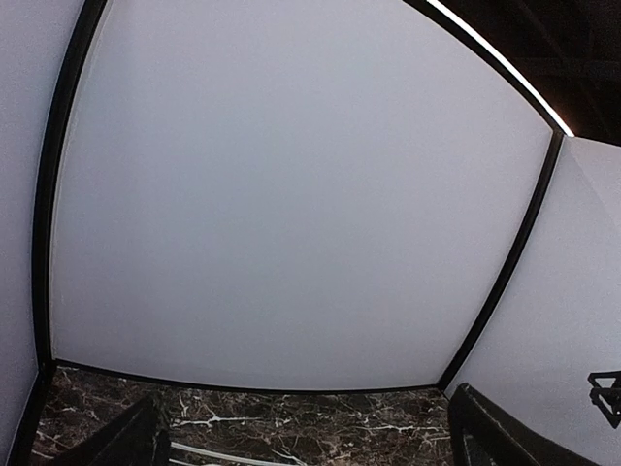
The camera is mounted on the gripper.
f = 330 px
* **pixel (x=422, y=366) or pixel (x=249, y=215) farther away:** Pixel (x=422, y=366)
* **pixel (x=484, y=299) camera range:** 96.1 cm
* **pixel (x=103, y=58) or pixel (x=296, y=185) nearer camera:** Pixel (x=103, y=58)
* **range to pixel (x=238, y=138):** 55.0 cm
